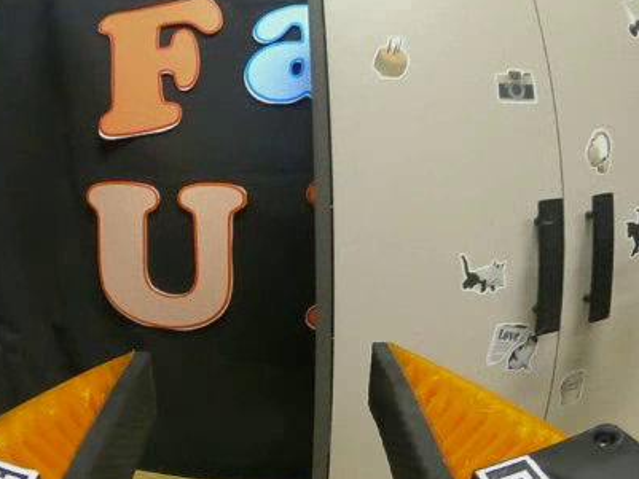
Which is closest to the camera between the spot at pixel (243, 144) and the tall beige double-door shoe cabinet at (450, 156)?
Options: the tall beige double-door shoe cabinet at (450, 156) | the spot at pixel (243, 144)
the tall beige double-door shoe cabinet at (450, 156)
